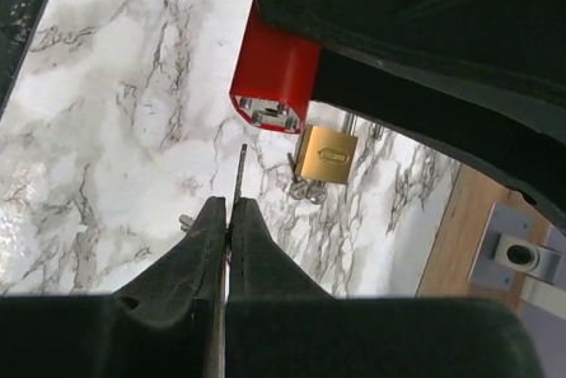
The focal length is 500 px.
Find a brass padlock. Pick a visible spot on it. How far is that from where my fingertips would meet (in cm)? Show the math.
Where the fingertips would meet: at (234, 207), depth ≈ 14.9 cm
Brass padlock: at (326, 150), depth ≈ 43.1 cm
Forward = object depth - fingertip depth = 43.1 - 14.9 = 28.2 cm
Right of the fingertips ≈ 6.7 cm
Down from the fingertips ≈ -1.2 cm
Total distance = sqrt(forward^2 + right^2 + down^2) = sqrt(28.2^2 + 6.7^2 + (-1.2)^2) = 29.0 cm
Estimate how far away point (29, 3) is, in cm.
30.5
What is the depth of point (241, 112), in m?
0.142
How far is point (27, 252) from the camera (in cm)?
32.6
